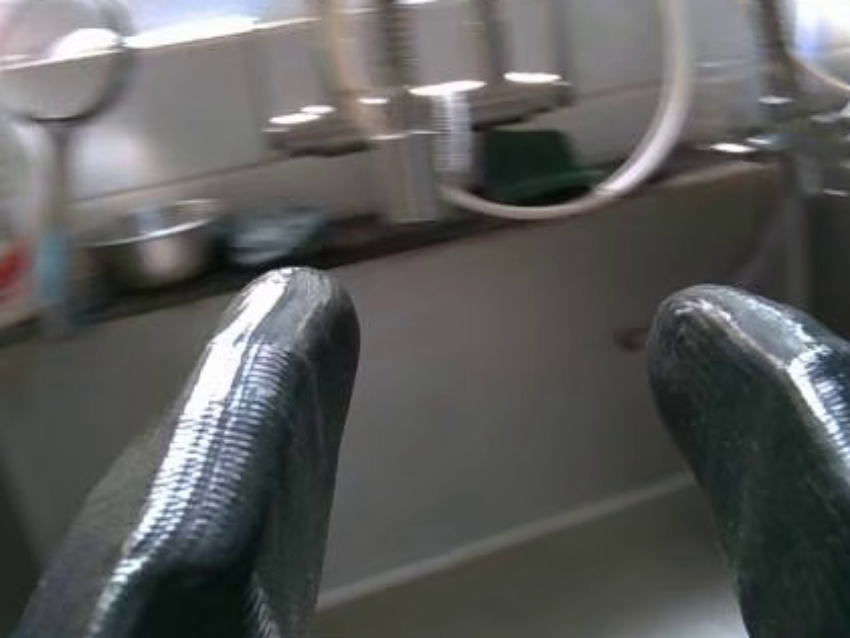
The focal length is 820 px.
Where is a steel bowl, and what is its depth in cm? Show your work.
Pixel: (152, 248)
Endpoints: (96, 259), (217, 234)
Apparent size = √((217 − 96)² + (259 − 234)²) = 124 px
True size ≈ 6.8 cm
Depth = focal length × true size / apparent size = 820 × 6.8 / 124 = 45.0 cm
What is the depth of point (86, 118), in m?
0.457
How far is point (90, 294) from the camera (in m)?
0.459
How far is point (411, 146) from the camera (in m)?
0.299
